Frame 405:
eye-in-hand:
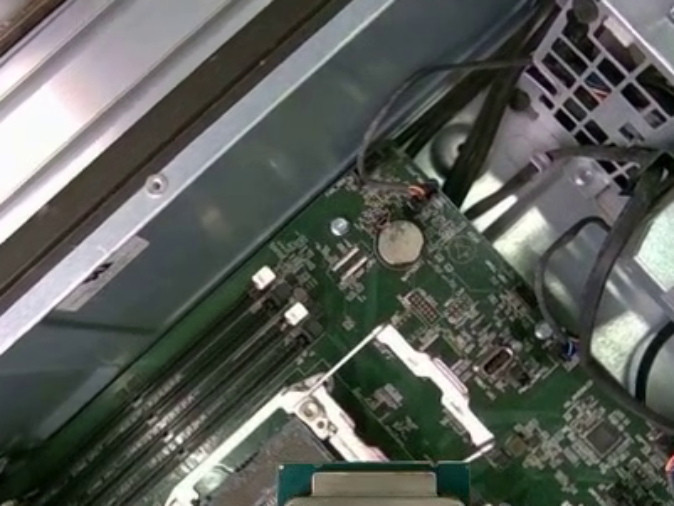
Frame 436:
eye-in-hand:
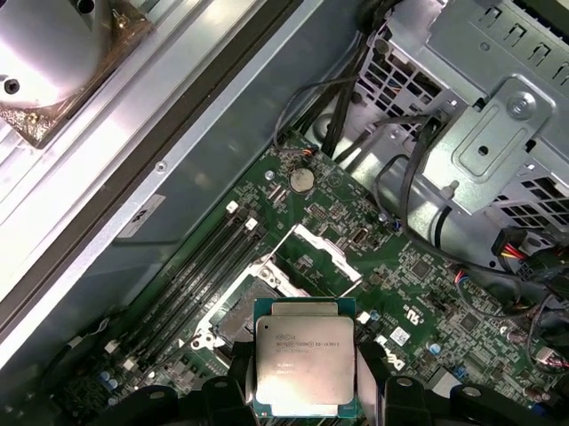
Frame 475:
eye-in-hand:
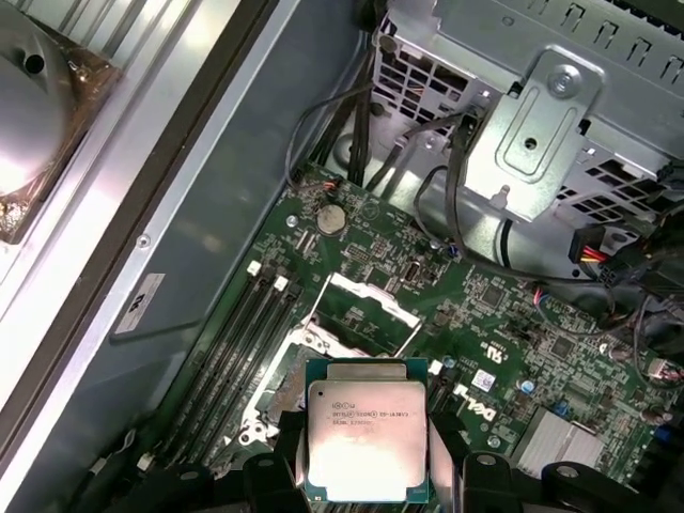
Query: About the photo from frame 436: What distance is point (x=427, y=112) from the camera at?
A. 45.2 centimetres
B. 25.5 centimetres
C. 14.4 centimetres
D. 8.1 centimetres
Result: B
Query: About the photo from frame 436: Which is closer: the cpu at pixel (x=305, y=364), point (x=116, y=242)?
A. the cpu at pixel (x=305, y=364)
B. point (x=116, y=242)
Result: A
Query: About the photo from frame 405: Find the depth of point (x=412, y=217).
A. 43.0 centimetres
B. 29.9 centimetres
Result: B
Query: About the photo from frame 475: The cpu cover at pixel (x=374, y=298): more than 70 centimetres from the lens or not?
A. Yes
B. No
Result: B
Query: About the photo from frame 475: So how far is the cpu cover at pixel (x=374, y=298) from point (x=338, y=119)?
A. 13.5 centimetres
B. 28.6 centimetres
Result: A
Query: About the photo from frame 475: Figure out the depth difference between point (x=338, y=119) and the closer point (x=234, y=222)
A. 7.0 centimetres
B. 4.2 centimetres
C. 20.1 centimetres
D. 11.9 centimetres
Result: A
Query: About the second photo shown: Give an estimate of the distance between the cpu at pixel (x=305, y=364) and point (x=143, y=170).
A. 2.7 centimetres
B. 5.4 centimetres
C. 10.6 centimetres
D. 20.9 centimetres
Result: C
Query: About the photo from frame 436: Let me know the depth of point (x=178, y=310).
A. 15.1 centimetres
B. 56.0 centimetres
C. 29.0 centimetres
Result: C
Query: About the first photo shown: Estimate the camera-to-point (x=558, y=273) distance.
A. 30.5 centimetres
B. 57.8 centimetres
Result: A
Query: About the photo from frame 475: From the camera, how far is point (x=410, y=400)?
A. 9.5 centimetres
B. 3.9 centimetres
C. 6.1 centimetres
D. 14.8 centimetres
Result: D
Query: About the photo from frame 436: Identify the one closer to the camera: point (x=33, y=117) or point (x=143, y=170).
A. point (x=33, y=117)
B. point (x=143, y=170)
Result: B
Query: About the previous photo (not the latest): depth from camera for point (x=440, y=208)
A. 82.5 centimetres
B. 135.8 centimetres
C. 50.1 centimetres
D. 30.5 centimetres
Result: D
